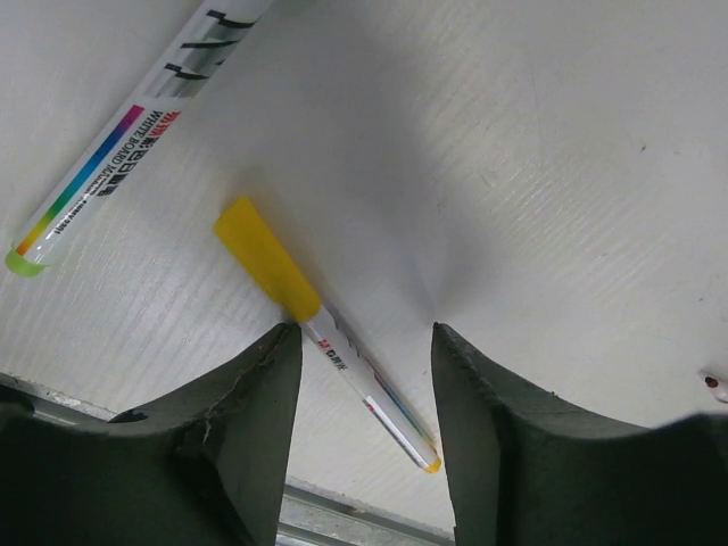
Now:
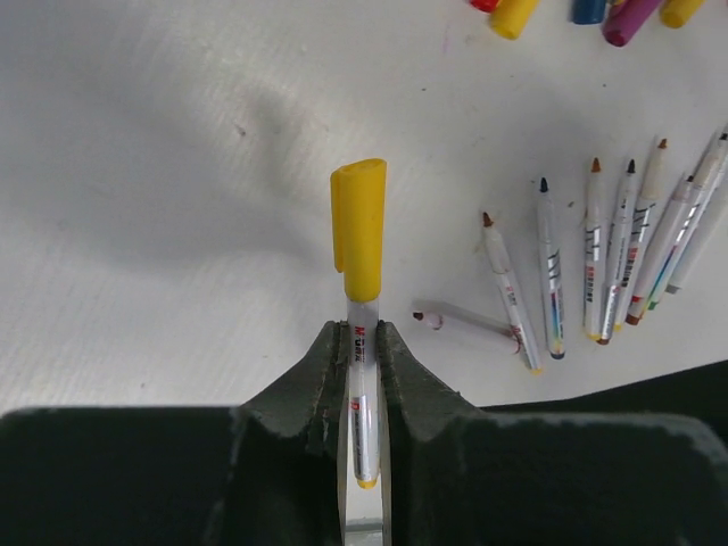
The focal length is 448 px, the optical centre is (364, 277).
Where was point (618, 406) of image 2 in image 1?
moved
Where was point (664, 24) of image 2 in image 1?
out of view
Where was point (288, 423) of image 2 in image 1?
on the gripper
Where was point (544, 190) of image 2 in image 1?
out of view
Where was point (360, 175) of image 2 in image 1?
moved
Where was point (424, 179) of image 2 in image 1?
out of view
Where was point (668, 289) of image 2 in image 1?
out of view
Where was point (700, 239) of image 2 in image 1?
out of view
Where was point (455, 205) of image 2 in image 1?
out of view
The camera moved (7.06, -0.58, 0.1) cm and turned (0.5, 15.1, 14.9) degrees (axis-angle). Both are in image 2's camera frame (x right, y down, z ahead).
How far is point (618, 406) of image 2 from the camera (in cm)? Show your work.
In image 1: it moved, so can't triangulate
Estimated depth ≈ 15.3 cm
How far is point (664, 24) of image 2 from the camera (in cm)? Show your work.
In image 1: out of view, so can't triangulate
Estimated depth ≈ 20.0 cm
